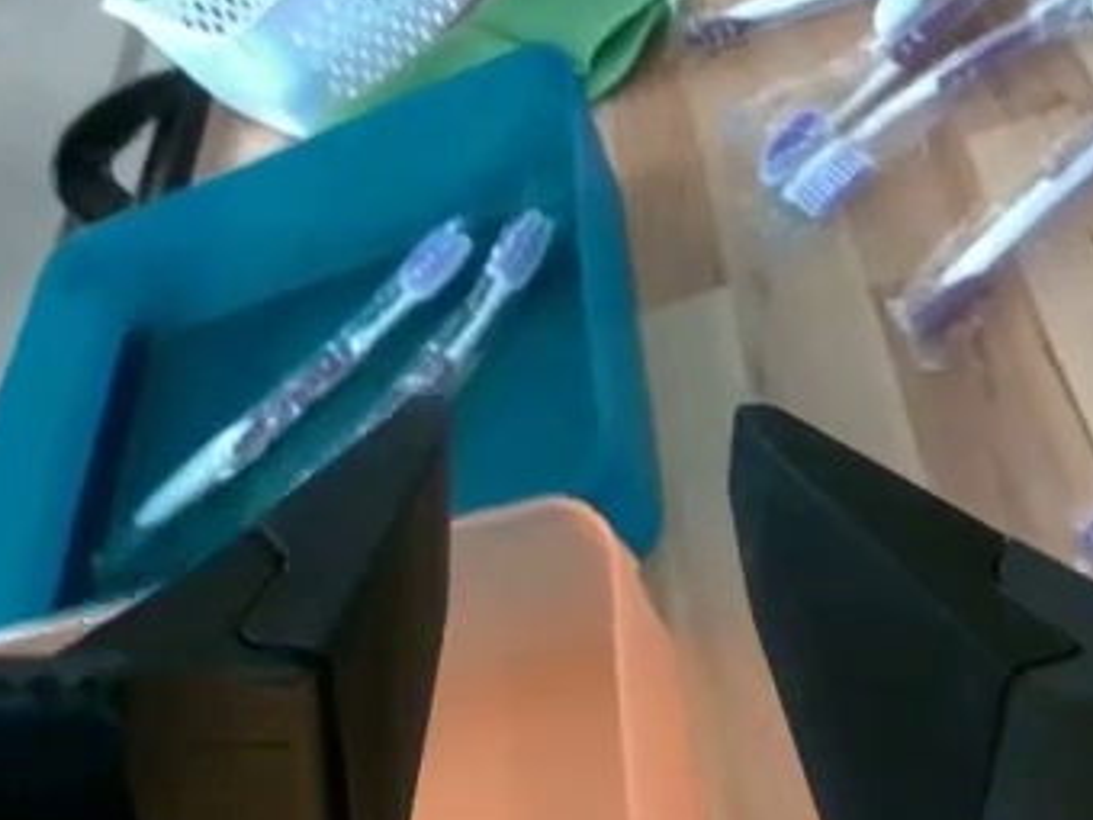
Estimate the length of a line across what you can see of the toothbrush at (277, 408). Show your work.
Real span ≈ 17.5 cm
Opposite edges: (147, 529), (465, 234)
Span in pixels = √((465 - 147)² + (529 - 234)²) = 434 px
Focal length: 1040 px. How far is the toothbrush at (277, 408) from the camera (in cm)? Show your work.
Distance from the camera = focal length · real span / span in pixels = 1040 · 17.5 / 434 = 41.9 cm
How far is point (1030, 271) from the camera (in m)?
0.317
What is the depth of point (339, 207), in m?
0.442
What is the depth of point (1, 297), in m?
2.551
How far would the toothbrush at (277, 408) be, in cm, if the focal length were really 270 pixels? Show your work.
Distance from the camera = focal length · real span / span in pixels = 270 · 17.5 / 434 = 10.9 cm
